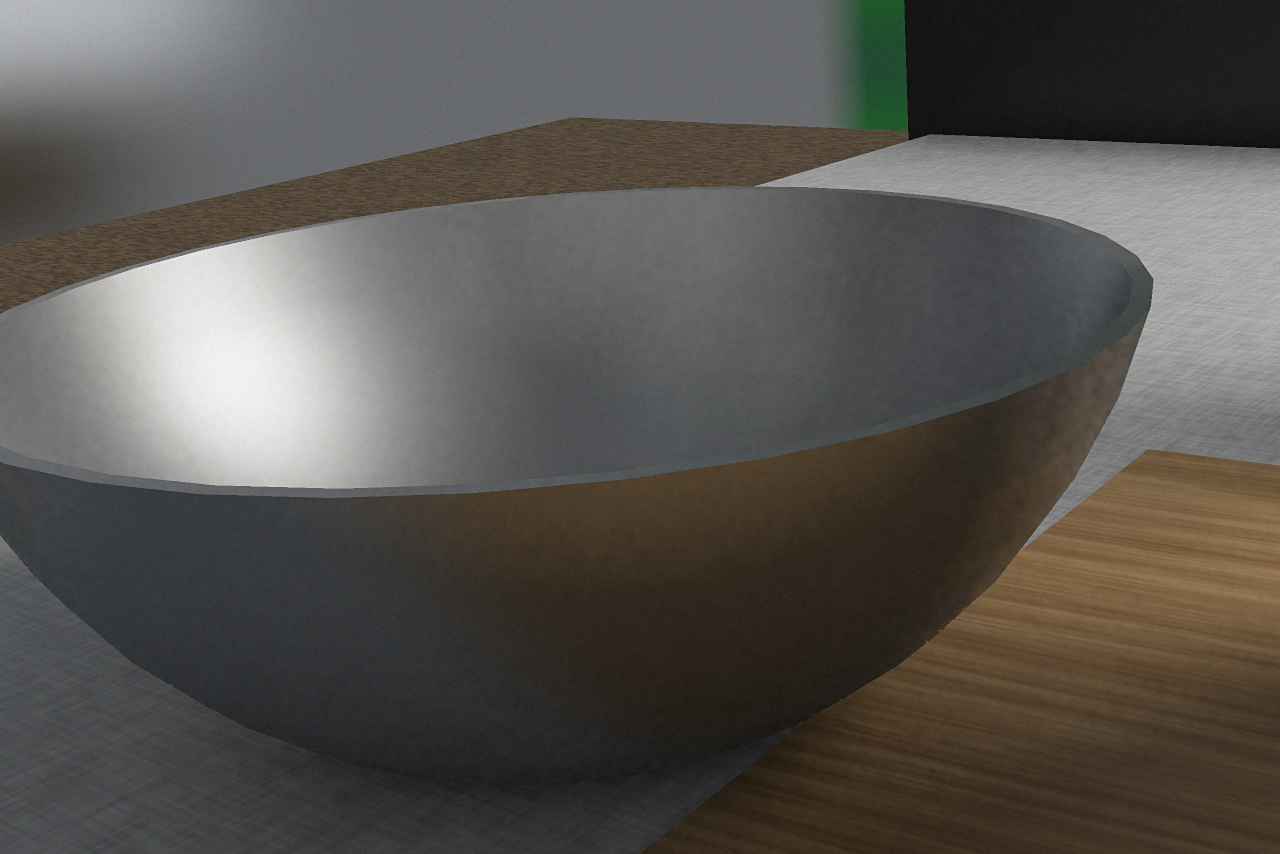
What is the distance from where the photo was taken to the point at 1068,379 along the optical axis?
0.737 ft

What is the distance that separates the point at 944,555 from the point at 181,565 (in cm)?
9.3

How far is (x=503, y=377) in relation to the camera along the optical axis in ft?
1.193

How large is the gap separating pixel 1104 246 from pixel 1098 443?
11.3 cm

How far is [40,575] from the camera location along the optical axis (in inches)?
9.49

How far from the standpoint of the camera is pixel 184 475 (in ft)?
1.057

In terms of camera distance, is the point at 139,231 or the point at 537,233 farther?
the point at 139,231

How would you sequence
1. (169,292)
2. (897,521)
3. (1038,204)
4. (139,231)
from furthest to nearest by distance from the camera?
1. (139,231)
2. (1038,204)
3. (169,292)
4. (897,521)

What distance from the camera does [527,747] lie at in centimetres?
23.1

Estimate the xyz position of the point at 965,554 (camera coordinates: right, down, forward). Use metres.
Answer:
(0.041, 0.016, 0.231)

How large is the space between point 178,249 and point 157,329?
434.2 centimetres

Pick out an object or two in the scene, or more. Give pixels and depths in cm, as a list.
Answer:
- bowl (547, 384): 36.4 cm

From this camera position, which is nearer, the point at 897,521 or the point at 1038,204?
the point at 897,521

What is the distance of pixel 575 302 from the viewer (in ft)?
1.208

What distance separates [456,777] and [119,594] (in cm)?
5.4

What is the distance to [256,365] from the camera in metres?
0.345

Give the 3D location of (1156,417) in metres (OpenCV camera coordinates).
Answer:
(0.116, -0.002, 0.408)

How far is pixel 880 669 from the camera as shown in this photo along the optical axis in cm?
25.0
